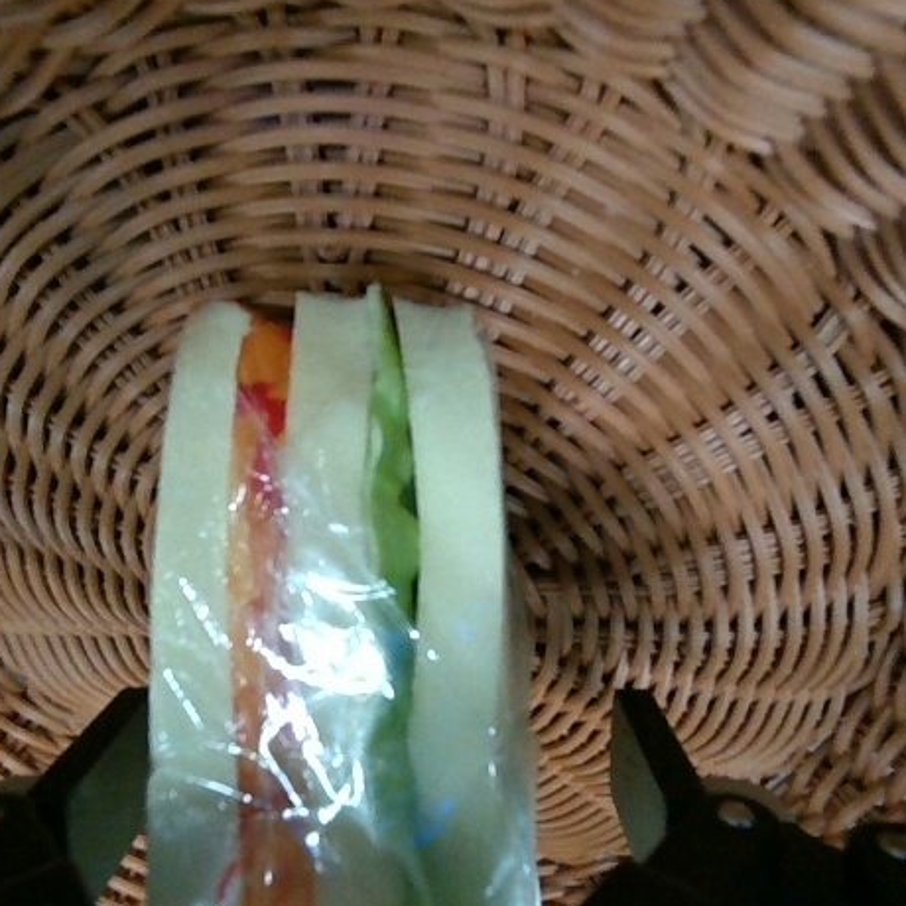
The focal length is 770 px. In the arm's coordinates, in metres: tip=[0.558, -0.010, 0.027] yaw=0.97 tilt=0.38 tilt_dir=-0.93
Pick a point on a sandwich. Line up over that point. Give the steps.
Sandwich: at (377, 792)
Spot straight below the gripper: (403, 659)
Offset right in the image ≈ 0.009 m, after correcting for the viewing angle (in raw pixels, the point is left of the landing spot)
Offset up in the image ≈ 0.039 m, after correcting for the viewing angle (in raw pixels, the point is below the landing spot)
Image right, in the arm's axes = (cos(yaw), sin(yaw)) = (cos(0.97), sin(0.97)) = (0.565, 0.825)
Image up, in the arm's axes = (-sin(yaw), cos(yaw)) = (-0.825, 0.565)
Move = offset right * image right + offset up * image up = 0.009 * (0.565, 0.825) + 0.039 * (-0.825, 0.565) = (-0.027, 0.029) m
Goal = tip + move = (0.558, -0.010) + (-0.027, 0.029) = (0.531, 0.019) m
Distance to move = sqrt((-0.027)^2 + 0.029^2) = 0.040 m
Lined up to begin with (within 0.02 m)? 0.040 >= 0.02, so no
